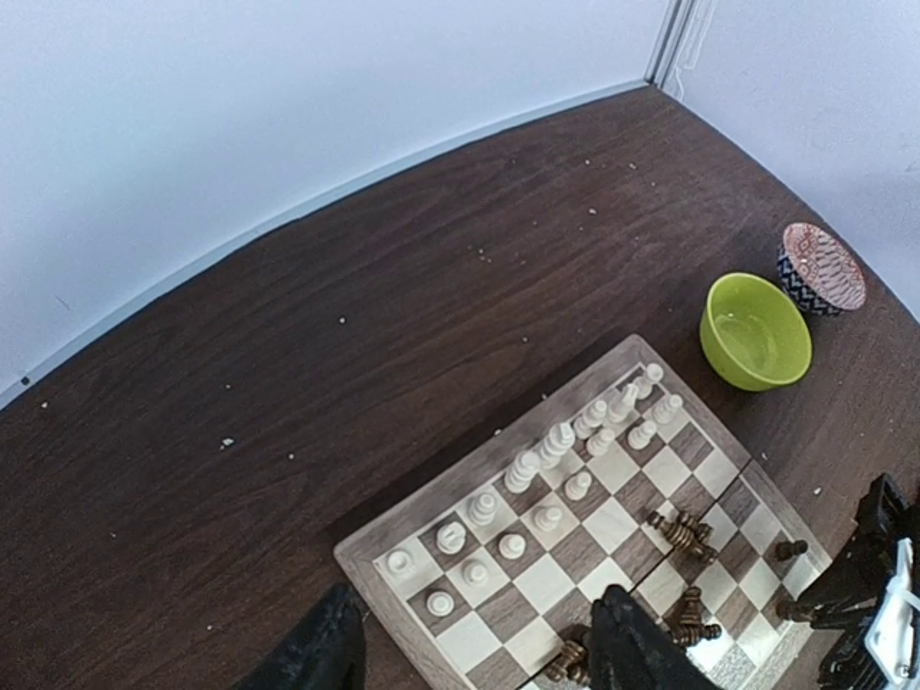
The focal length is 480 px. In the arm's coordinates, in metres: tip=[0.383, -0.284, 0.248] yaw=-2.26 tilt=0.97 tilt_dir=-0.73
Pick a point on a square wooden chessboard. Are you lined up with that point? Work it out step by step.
Square wooden chessboard: at (503, 633)
Going straight down, the gripper lands at: (454, 616)
Offset right in the picture ≈ 0.031 m
Offset up in the picture ≈ -0.011 m
Picture right, in the arm's axes = (cos(yaw), sin(yaw)) = (cos(-2.26), sin(-2.26)) = (-0.636, -0.772)
Picture up, in the arm's axes = (-sin(yaw), cos(yaw)) = (0.772, -0.636)
Move = offset right × picture right + offset up × picture up = 0.031 × (-0.636, -0.772) + (-0.011) × (0.772, -0.636) = (-0.028, -0.017) m
Target = tip + move = (0.383, -0.284) + (-0.028, -0.017) = (0.355, -0.301) m
Distance to move = √((-0.028)² + (-0.017)²) = 0.033 m
Lined up (within 0.02 m)? 0.033 ≥ 0.02, so no
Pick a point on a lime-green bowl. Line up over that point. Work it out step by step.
Lime-green bowl: at (755, 337)
Going straight down, the gripper lands at: (454, 616)
Offset right in the picture ≈ 0.280 m
Offset up in the picture ≈ 0.228 m
Picture right, in the arm's axes = (cos(yaw), sin(yaw)) = (cos(-2.26), sin(-2.26)) = (-0.636, -0.772)
Picture up, in the arm's axes = (-sin(yaw), cos(yaw)) = (0.772, -0.636)
Move = offset right × picture right + offset up × picture up = 0.280 × (-0.636, -0.772) + 0.228 × (0.772, -0.636) = (-0.002, -0.361) m
Target = tip + move = (0.383, -0.284) + (-0.002, -0.361) = (0.381, -0.645) m
Distance to move = √((-0.002)² + (-0.361)²) = 0.361 m
Lined up before the move (within 0.02 m)? 0.361 ≥ 0.02, so no
